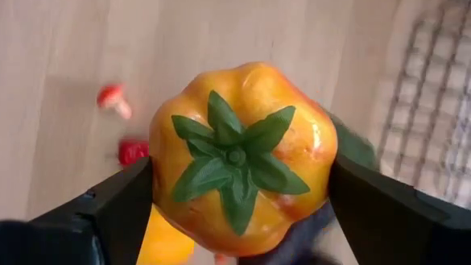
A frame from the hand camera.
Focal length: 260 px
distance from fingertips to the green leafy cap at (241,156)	1.8 centimetres
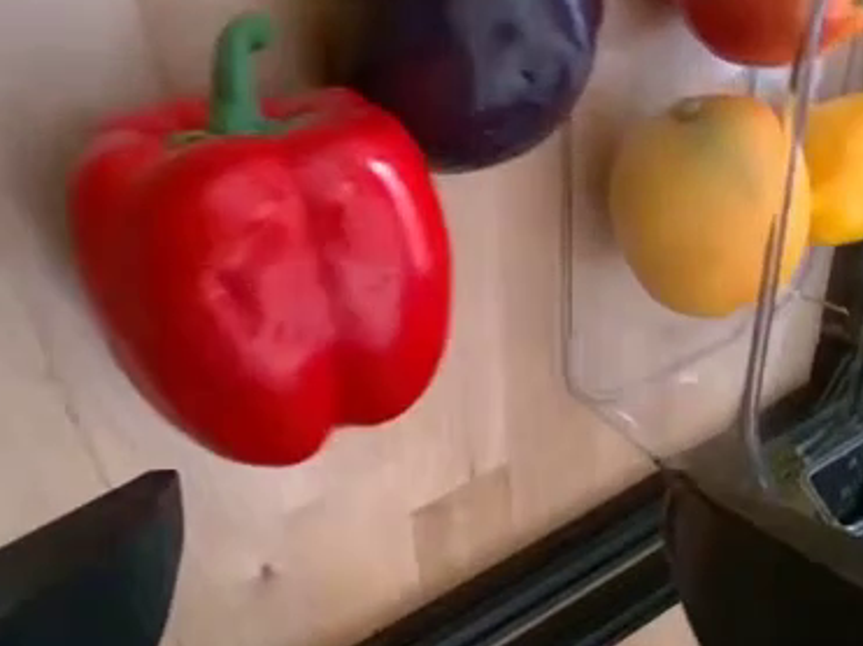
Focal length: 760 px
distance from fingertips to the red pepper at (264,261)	5.6 centimetres
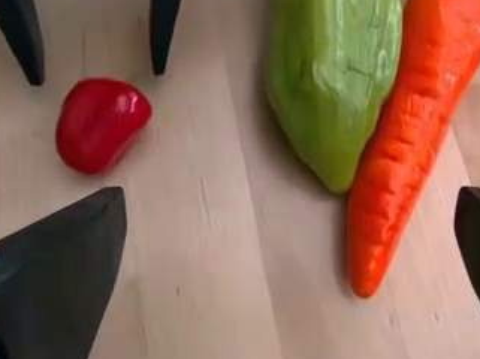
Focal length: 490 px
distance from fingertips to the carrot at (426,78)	10.1 centimetres
